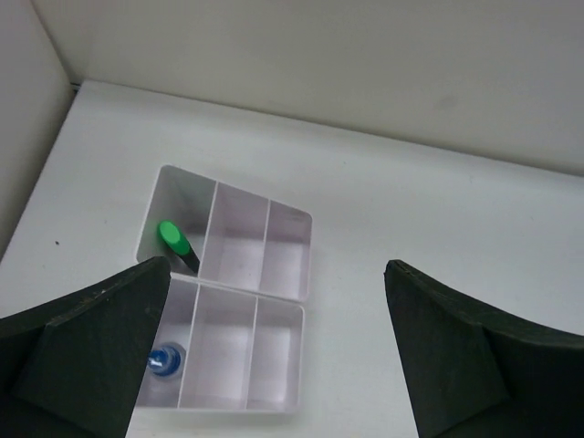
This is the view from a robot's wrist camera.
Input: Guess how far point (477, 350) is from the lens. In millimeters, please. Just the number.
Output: 77
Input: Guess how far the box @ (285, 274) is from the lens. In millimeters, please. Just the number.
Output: 421
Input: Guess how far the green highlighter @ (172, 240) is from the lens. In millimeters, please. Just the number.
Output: 314
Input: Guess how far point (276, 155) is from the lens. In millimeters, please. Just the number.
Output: 487
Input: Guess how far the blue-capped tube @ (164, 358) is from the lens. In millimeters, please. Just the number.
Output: 272
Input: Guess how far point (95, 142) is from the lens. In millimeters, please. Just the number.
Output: 455
